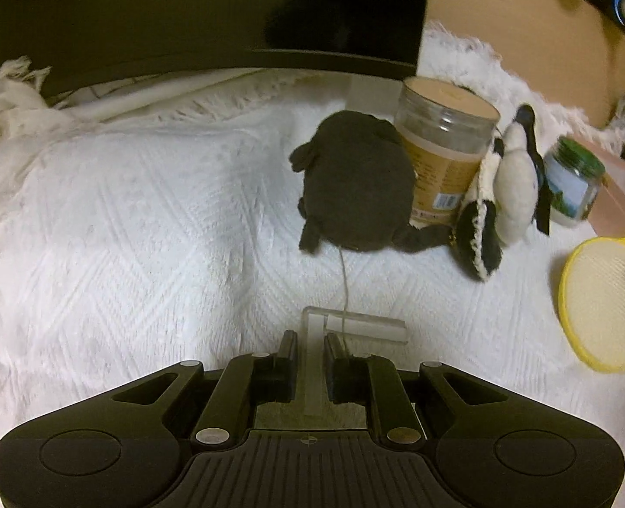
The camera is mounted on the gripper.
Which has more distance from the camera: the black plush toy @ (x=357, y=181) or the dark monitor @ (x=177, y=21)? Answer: the dark monitor
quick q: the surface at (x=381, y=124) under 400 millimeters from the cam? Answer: yes
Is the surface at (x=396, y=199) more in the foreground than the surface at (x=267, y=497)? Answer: no
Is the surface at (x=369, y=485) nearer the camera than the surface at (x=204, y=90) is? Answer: yes
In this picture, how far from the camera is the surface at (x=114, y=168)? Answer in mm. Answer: 190 millimeters
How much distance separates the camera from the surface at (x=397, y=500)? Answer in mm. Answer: 42 millimeters
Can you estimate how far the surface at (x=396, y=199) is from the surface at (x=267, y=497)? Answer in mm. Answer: 173 millimeters
